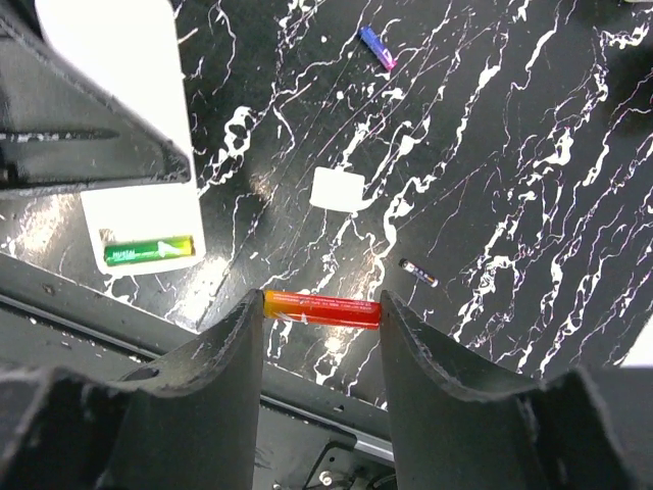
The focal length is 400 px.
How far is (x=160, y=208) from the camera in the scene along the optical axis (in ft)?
0.662

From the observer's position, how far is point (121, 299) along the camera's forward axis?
0.350m

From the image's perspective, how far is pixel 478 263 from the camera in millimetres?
438

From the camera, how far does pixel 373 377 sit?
0.434 metres

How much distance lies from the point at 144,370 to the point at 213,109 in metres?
0.302

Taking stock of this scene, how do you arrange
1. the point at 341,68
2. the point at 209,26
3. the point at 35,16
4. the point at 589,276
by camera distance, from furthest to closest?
the point at 589,276, the point at 341,68, the point at 209,26, the point at 35,16

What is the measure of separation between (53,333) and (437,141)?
0.391 metres

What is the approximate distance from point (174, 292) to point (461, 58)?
0.351 meters

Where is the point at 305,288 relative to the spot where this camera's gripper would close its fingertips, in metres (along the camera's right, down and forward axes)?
(-0.023, 0.019, 0.243)

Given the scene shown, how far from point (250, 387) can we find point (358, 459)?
0.384 metres

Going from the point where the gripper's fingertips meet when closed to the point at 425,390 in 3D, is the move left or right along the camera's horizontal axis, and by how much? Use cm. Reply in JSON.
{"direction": "right", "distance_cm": 2.0}

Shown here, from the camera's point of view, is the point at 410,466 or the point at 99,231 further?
the point at 99,231

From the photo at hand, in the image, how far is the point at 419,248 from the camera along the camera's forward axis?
416 millimetres

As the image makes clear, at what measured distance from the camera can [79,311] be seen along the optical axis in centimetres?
34.9

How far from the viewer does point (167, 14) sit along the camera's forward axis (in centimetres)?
17.6

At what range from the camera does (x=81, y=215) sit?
1.077 ft

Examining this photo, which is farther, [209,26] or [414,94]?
[414,94]

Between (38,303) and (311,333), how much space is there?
24.4 cm

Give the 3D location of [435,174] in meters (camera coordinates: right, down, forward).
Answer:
(0.106, -0.076, 0.403)

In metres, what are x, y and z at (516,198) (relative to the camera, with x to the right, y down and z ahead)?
(0.203, -0.055, 0.434)

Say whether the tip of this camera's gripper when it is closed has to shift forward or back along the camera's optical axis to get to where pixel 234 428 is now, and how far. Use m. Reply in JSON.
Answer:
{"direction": "back", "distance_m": 0.058}

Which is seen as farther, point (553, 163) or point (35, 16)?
point (553, 163)

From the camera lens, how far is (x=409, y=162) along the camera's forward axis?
39.3cm

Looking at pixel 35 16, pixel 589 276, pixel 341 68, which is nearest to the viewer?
pixel 35 16

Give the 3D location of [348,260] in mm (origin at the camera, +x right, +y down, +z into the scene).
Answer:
(18, 11, 398)

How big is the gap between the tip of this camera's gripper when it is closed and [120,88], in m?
0.133

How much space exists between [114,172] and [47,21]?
2.51 inches
